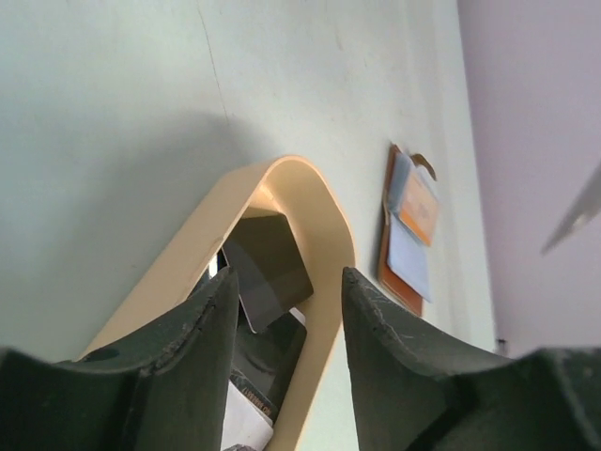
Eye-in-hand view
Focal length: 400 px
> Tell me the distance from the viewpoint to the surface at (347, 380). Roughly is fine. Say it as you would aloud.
thirty-two centimetres
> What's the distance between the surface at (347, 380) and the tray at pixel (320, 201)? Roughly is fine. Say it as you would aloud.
sixteen centimetres
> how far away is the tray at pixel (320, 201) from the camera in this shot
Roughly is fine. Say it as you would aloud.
twenty-four centimetres
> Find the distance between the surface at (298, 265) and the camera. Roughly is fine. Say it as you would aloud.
twenty-four centimetres
